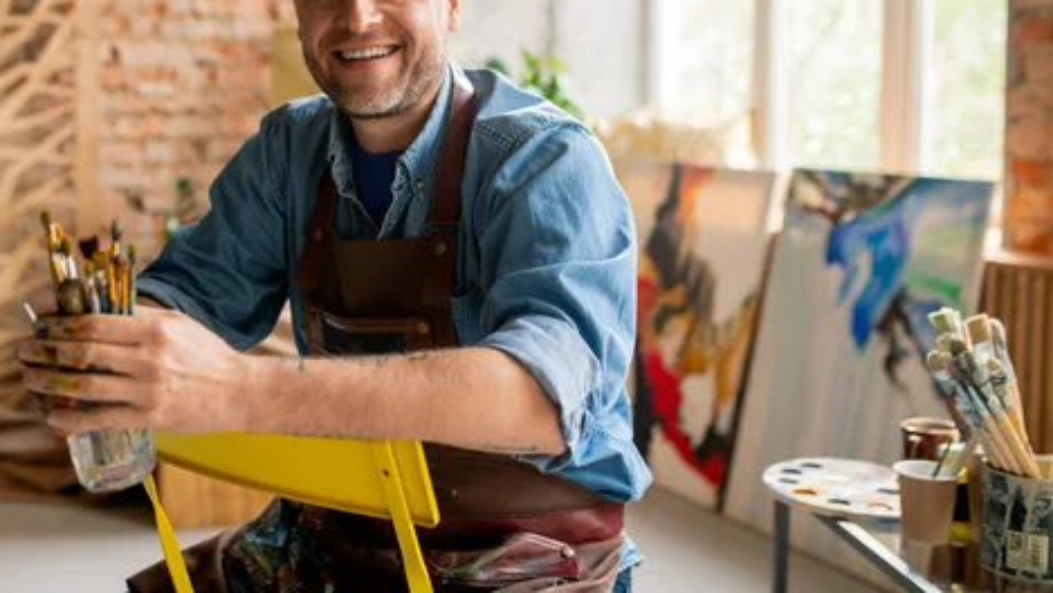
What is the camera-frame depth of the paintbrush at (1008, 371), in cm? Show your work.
Edge pixels: (993, 317), (1023, 440)
Actual size across the line of sight: about 20.8 cm
Size in pixels = sqrt((1023 - 993)^2 + (440 - 317)^2) = 127 px
Focal length: about 1320 px
Distance = focal length * actual size / size in pixels = 1320 * 20.8 / 127 = 216.2 cm
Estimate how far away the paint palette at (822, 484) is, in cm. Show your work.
Edge pixels: (762, 480), (898, 492)
Actual size across the line of sight: about 28.6 cm
Size in pixels = sqrt((898 - 762)^2 + (492 - 480)^2) = 137 px
Distance = focal length * actual size / size in pixels = 1320 * 28.6 / 137 = 275.6 cm
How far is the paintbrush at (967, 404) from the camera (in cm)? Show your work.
Edge pixels: (949, 338), (1015, 470)
Actual size across the line of sight: about 23.8 cm
Size in pixels = sqrt((1015 - 949)^2 + (470 - 338)^2) = 148 px
Distance = focal length * actual size / size in pixels = 1320 * 23.8 / 148 = 212.3 cm
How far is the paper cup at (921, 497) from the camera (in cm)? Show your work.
Edge pixels: (925, 460), (925, 546)
Actual size across the line of sight: about 15.2 cm
Size in pixels = 546 - 460 = 86 px
Distance = focal length * actual size / size in pixels = 1320 * 15.2 / 86 = 233.3 cm
